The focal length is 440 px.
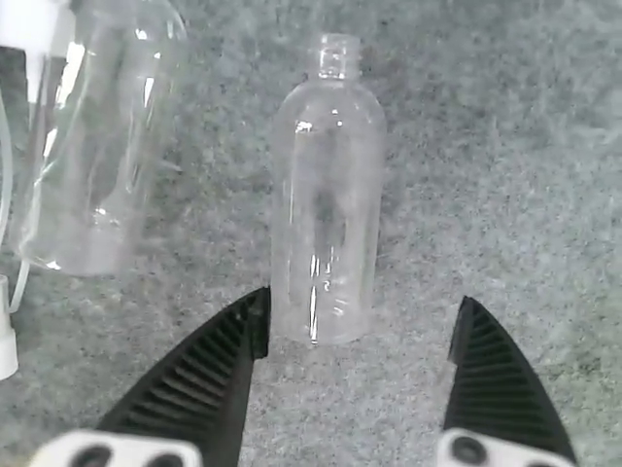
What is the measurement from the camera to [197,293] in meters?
0.196

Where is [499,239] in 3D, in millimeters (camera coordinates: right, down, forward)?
(84, 3, 207)

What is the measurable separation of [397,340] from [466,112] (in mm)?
111

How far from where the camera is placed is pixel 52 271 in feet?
0.605

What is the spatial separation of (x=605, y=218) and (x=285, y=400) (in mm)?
179

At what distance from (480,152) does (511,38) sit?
47mm

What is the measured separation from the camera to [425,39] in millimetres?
179

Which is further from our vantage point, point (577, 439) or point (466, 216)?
point (577, 439)

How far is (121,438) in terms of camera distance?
74mm

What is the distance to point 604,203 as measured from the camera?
0.690 ft

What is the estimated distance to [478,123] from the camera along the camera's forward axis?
19.1 centimetres

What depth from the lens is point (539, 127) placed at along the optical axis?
19.5 cm

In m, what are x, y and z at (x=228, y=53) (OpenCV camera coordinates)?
(-0.036, -0.071, 0.171)

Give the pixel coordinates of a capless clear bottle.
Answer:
[326, 225]

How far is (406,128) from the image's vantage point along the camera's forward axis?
187mm

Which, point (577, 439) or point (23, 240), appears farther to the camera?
point (577, 439)

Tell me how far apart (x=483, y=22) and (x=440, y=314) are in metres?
0.130
